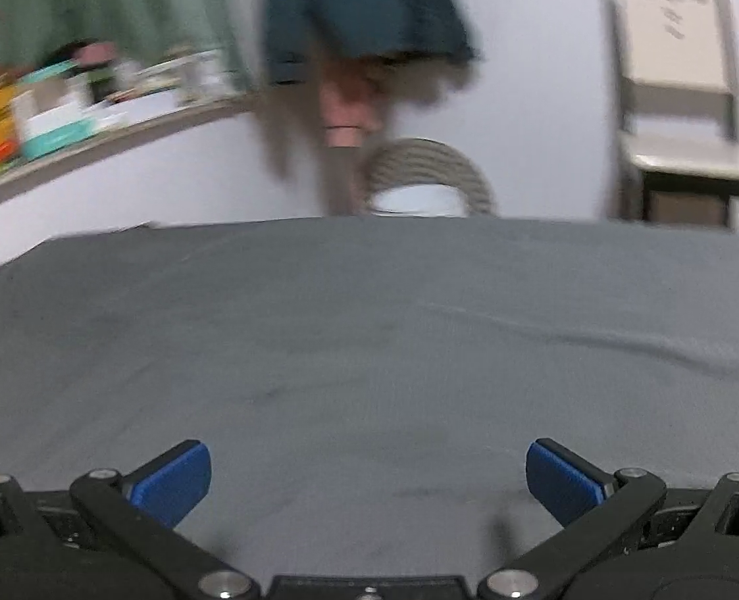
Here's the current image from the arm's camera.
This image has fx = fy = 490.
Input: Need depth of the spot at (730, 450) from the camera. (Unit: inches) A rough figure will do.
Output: The camera is 8 inches from the spot at (730, 450).
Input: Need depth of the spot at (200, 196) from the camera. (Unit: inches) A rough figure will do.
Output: The camera is 45 inches from the spot at (200, 196).
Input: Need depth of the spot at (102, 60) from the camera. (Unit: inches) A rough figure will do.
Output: The camera is 45 inches from the spot at (102, 60).
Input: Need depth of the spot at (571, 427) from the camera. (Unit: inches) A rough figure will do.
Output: The camera is 9 inches from the spot at (571, 427).
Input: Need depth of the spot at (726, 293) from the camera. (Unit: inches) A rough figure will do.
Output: The camera is 13 inches from the spot at (726, 293).
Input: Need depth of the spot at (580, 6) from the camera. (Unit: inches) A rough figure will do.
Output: The camera is 45 inches from the spot at (580, 6).
